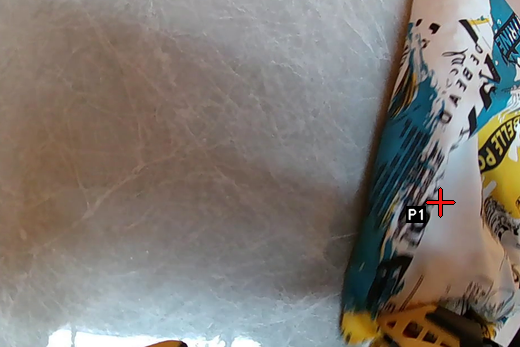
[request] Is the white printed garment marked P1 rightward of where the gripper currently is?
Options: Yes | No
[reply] Yes
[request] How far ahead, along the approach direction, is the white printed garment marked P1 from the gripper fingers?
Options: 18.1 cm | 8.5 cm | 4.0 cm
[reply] 8.5 cm
